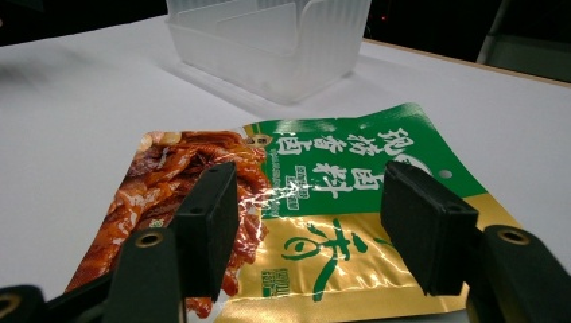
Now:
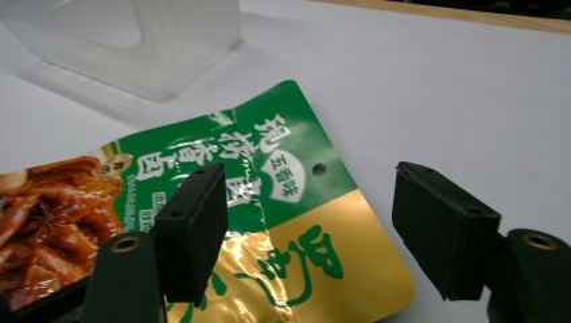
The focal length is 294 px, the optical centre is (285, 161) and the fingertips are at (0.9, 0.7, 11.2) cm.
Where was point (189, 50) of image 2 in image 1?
[319, 70]
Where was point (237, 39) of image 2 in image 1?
[349, 71]
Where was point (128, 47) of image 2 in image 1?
[282, 56]
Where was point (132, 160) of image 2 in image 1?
[273, 139]
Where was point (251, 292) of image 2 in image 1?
[389, 255]
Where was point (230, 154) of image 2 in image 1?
[358, 150]
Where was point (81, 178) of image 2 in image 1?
[230, 144]
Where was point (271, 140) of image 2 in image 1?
[395, 146]
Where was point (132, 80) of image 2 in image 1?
[268, 82]
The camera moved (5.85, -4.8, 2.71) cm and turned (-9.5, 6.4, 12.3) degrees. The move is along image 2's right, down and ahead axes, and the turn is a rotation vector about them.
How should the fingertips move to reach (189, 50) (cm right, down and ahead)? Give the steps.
Same point in image 1: (319, 70)
Lens distortion: small
With the camera's turn undone = (319, 70) rotated by (9.5, -6.4, -12.3) degrees = (260, 12)
Shift in x = 260 − 189 = 71 px
Pixels from centre = 260 − 285 = -25 px
Depth = (focal length × move right − pixels from centre × move ahead) ÷ shift = (294 × 5.85 − (-25) × 2.71) ÷ 71 = (1719.9 − (-67.75)) ÷ 71 = 1787.65 ÷ 71 = 25.2 cm
Right of the camera = (x − centre x) × depth ÷ focal length = (189 − 285) × 25.2 ÷ 294 = -8.2 cm
Down from the camera = (y − centre y) × depth ÷ focal length = (50 − 161) × 25.2 ÷ 294 = -9.5 cm
Offset = (right, down, depth) − fingertips = (-8.2, -9.5, 25.2) − (0.9, 0.7, 11.2) = (-9.1, -10.2, 14.0) cm
Between the fingers? no
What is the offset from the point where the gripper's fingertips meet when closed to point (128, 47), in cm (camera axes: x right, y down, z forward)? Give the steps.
Same point in image 1: (282, 56)
Lens distortion: small
With the camera's turn undone = (282, 56) rotated by (9.5, -6.4, -12.3) degrees = (218, 3)
Shift in x = 218 − 128 = 90 px
Pixels from centre = 218 − 285 = -67 px
Depth = (focal length × move right − pixels from centre × move ahead) ÷ shift = (294 × 5.85 − (-67) × 2.71) ÷ 90 = (1719.9 − (-181.57)) ÷ 90 = 1901.47 ÷ 90 = 21.1 cm
Right of the camera = (x − centre x) × depth ÷ focal length = (128 − 285) × 21.1 ÷ 294 = -11.3 cm
Down from the camera = (y − centre y) × depth ÷ focal length = (47 − 161) × 21.1 ÷ 294 = -8.2 cm
Offset = (right, down, depth) − fingertips = (-11.3, -8.2, 21.1) − (0.9, 0.7, 11.2) = (-12.2, -8.9, 9.9) cm
Between the fingers? no
